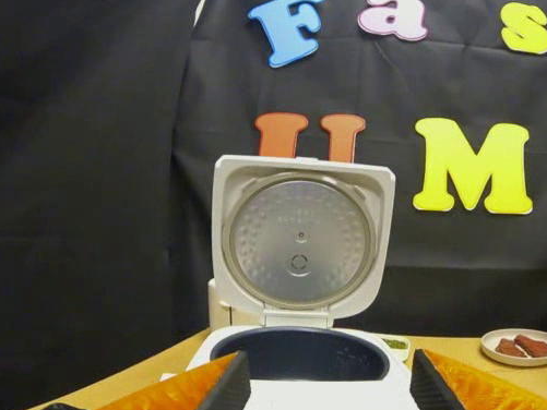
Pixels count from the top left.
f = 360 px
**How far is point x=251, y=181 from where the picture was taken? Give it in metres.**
0.408 meters

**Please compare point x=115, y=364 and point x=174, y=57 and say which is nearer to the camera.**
point x=115, y=364

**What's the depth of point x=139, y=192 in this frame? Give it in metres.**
0.920 meters

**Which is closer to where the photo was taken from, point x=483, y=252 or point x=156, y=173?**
point x=483, y=252

